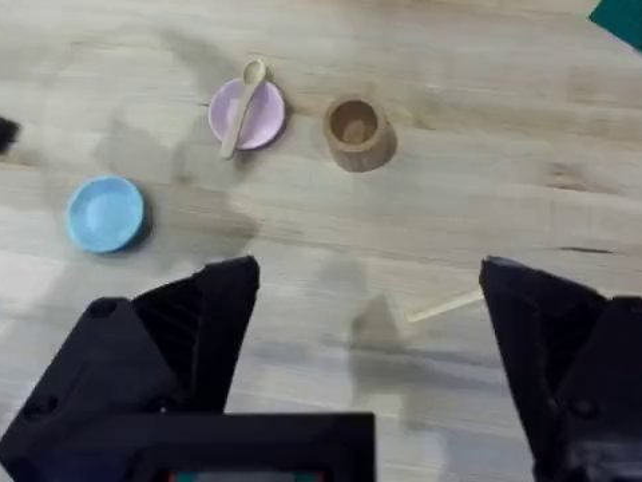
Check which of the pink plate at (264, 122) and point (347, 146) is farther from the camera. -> the pink plate at (264, 122)
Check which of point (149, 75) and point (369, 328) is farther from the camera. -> point (149, 75)
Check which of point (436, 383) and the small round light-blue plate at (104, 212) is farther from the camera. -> the small round light-blue plate at (104, 212)
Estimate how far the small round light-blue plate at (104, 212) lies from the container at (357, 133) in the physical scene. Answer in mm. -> 270 millimetres
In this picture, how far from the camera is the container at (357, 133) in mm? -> 475 millimetres
